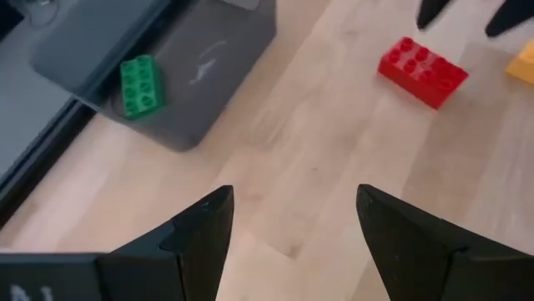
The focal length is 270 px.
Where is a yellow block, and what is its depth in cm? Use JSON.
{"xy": [520, 68], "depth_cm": 22.2}
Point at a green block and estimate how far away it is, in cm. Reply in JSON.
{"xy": [142, 84], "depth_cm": 25.4}
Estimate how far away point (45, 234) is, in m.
0.248
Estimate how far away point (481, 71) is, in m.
0.237
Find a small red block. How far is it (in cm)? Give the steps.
Pixel: (412, 66)
Edge pixels: (390, 50), (452, 91)
Size in the image = √((452 − 390)² + (91 − 50)²) = 74 px
Real size ≈ 6.1 cm
Distance from the camera = focal length × real size / size in the image = 270 × 6.1 / 74 = 22.3 cm
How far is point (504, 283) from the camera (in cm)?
4.6
